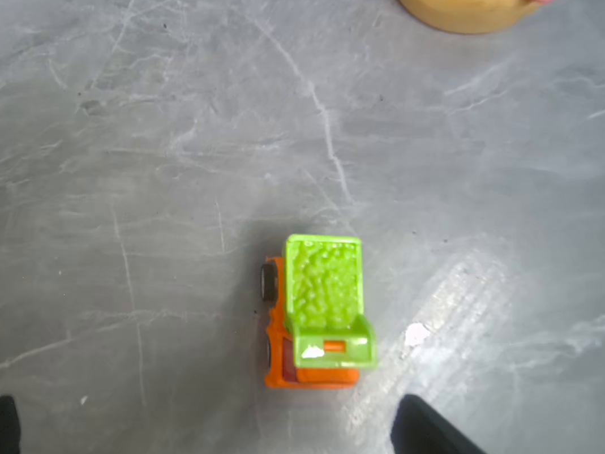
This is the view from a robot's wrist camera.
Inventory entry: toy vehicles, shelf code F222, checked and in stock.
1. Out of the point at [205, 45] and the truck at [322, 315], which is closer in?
the truck at [322, 315]
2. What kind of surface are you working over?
A grey, marble-patterned surface
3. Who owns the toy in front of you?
I can't tell from the photo who owns it.
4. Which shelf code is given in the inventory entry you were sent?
F222
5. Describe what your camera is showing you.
A green and orange toy truck sits on a grey marbled surface, with part of a yellow-orange object at the top edge and dark gripper tips at the bottom.
